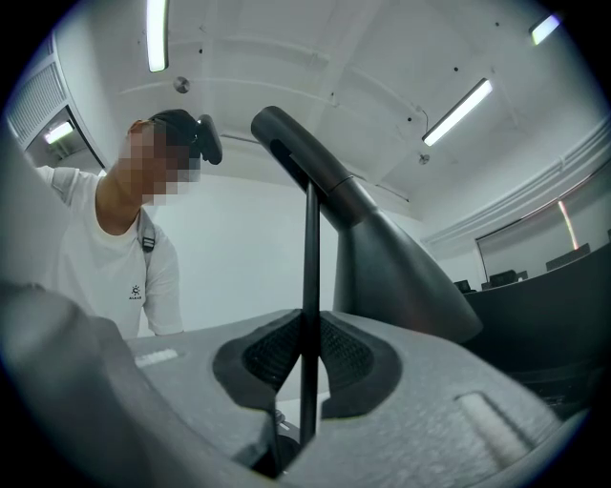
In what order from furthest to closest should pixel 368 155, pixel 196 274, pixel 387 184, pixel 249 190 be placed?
pixel 387 184 → pixel 368 155 → pixel 249 190 → pixel 196 274

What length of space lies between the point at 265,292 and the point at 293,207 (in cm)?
98.7

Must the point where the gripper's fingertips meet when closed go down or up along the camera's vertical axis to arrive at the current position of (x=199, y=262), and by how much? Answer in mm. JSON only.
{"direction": "down", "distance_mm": 146}

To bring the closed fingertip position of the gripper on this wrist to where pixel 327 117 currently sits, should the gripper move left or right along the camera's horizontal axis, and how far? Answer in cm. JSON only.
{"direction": "right", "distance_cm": 31.9}

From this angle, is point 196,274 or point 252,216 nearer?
point 196,274

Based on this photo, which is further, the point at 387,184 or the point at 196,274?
the point at 387,184

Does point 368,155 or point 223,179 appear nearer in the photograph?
point 223,179

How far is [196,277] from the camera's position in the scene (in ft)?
3.439

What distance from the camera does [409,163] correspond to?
2.306 meters

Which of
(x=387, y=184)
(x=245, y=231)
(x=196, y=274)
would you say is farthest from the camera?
(x=387, y=184)

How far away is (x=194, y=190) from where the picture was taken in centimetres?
130.6

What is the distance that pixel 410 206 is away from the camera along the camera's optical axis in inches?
118.43

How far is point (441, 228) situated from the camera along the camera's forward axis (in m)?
2.250

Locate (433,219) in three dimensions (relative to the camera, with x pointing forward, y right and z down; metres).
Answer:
(2.422, 2.628, -0.431)

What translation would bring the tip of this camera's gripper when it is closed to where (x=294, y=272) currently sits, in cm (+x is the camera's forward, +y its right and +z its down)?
(128.8, -12.1, 26.1)

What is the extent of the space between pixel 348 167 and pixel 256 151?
1.720m

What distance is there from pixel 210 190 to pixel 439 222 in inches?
151.60

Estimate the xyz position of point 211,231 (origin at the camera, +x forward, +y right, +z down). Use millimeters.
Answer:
(1237, -923, -89)

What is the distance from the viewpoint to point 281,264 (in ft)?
4.510

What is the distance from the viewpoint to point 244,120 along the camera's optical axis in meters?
1.776

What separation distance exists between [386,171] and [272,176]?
2.008m

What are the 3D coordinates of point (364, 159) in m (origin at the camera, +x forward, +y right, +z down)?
(2.442, 1.082, -1.545)

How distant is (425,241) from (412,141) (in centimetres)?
184.3

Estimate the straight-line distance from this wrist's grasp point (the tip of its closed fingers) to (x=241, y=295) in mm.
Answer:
1263

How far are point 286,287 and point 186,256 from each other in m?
0.972

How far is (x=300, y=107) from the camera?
165.8 cm

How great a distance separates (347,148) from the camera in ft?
7.497
